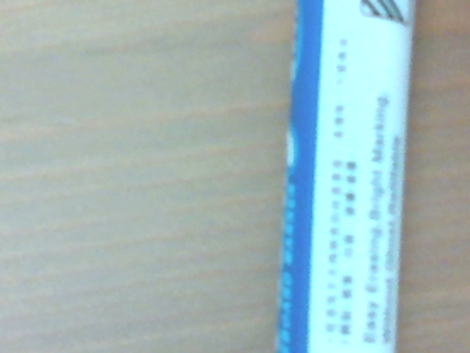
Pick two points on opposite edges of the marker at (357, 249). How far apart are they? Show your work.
Real size: about 1.5 cm
Edge pixels: (283, 246), (398, 252)
Size in the image = sqrt((398 - 283)^2 + (252 - 246)^2) = 115 px
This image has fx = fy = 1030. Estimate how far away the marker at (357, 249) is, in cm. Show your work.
Distance from the camera = focal length * real size / size in the image = 1030 * 1.5 / 115 = 13.4 cm
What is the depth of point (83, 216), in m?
0.15
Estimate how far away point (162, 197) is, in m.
0.15
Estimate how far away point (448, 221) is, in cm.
15.2
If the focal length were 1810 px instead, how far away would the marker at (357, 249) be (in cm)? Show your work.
Distance from the camera = focal length * real size / size in the image = 1810 * 1.5 / 115 = 23.6 cm
